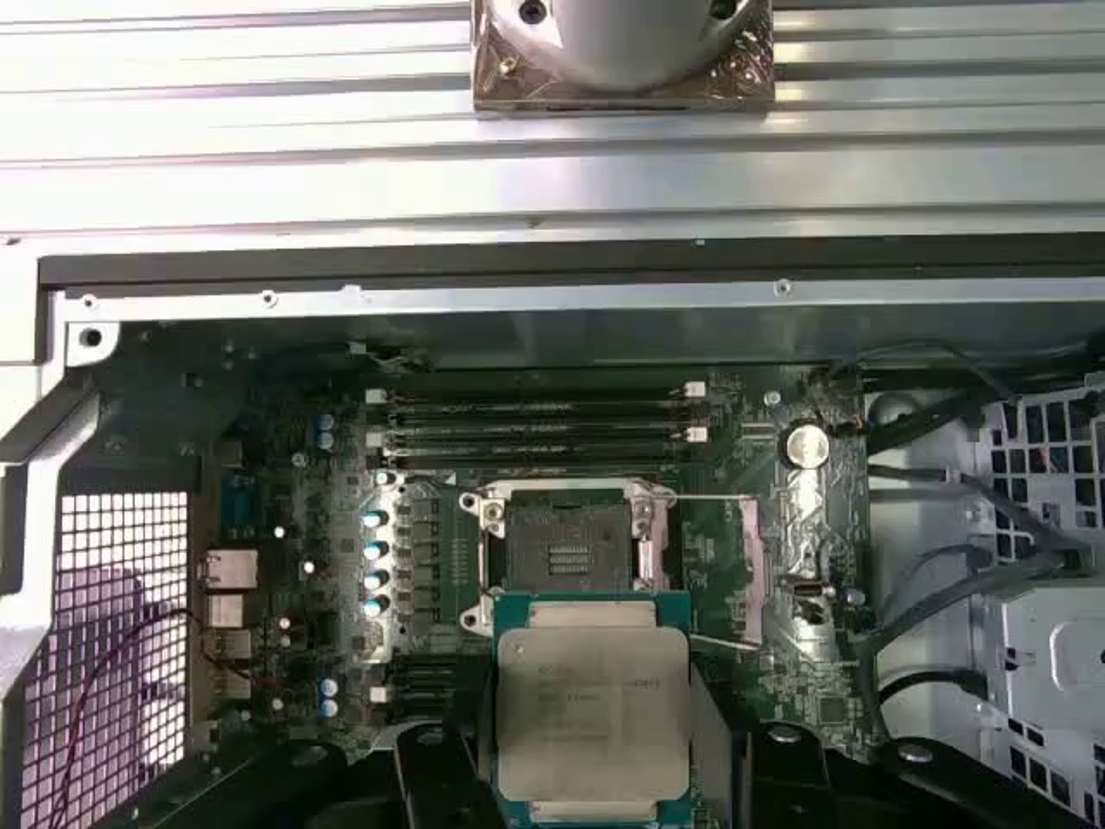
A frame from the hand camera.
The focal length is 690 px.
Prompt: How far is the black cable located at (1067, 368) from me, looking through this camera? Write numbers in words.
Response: Thirty centimetres.

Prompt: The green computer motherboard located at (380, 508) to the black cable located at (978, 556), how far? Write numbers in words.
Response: Twenty-nine centimetres.

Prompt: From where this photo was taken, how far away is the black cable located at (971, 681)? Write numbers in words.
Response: Thirty-two centimetres.

